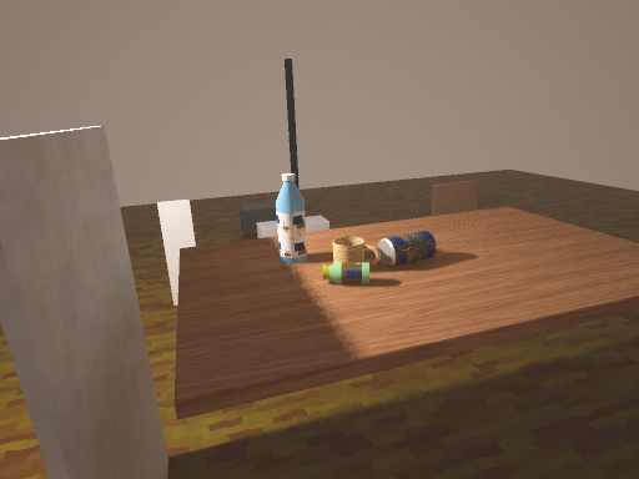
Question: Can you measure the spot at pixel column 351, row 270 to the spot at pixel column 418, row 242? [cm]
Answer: roughly 18.9 cm

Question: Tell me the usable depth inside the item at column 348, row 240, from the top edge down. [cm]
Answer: roughly 6.0 cm

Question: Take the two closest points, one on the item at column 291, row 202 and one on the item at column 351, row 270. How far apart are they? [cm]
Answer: roughly 11.5 cm

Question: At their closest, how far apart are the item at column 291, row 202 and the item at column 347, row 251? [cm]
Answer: roughly 7.7 cm

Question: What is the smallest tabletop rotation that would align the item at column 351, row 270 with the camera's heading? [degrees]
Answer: roughly 82 degrees

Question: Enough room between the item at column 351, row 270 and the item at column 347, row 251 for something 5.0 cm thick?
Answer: no

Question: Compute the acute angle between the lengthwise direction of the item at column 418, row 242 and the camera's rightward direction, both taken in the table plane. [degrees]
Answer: roughly 26 degrees

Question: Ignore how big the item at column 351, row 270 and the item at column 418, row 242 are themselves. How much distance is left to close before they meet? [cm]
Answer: roughly 6.5 cm

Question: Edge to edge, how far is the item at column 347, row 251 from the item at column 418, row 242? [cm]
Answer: roughly 2.1 cm

